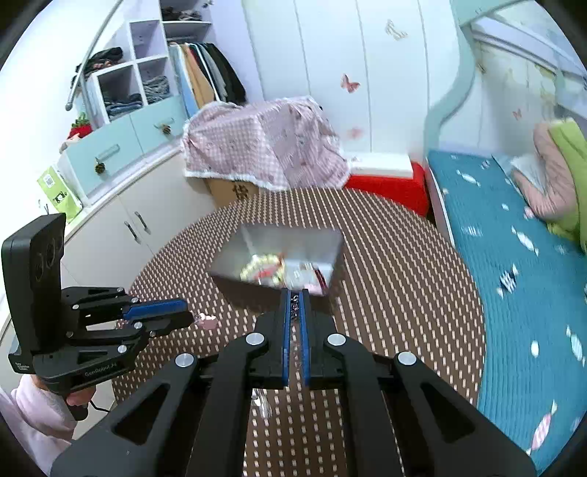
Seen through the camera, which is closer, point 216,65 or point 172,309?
point 172,309

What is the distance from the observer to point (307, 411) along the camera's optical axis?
0.17m

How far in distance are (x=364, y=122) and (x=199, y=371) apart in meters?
1.59

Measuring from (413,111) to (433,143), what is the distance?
0.24 metres

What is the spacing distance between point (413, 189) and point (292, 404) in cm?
127.8

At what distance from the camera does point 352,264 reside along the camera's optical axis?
0.31 meters

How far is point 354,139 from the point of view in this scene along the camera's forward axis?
4.698 feet

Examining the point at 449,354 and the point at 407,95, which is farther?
the point at 407,95

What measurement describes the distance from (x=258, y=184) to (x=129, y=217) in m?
0.61

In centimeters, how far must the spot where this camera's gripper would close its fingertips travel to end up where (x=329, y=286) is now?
8.9

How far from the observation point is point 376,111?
1241 mm

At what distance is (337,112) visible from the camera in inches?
52.72

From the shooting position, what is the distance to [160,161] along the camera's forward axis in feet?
3.01

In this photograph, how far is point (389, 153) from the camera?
1377 mm

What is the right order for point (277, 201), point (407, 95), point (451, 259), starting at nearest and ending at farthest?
point (451, 259) → point (277, 201) → point (407, 95)

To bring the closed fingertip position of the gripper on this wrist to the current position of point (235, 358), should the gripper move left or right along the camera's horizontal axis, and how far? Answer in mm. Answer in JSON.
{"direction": "left", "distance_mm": 20}

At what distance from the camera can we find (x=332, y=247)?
0.929ft

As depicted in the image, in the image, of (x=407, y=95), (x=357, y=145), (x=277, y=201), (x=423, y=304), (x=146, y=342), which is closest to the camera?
(x=146, y=342)

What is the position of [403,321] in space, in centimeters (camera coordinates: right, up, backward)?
(12.5, -9.5, -22.4)

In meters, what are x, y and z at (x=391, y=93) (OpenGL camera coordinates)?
(0.618, 0.917, -1.117)

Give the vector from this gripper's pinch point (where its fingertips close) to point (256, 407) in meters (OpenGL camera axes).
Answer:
(-0.038, -0.131, -0.048)

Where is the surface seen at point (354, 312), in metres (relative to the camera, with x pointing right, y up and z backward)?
(0.072, -0.087, -0.250)

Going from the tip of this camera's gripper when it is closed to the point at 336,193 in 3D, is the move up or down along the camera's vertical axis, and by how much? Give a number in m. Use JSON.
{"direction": "up", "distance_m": 0.131}

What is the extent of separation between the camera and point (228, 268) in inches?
11.35

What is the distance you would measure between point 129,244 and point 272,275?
856 millimetres

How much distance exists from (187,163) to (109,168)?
0.42 m
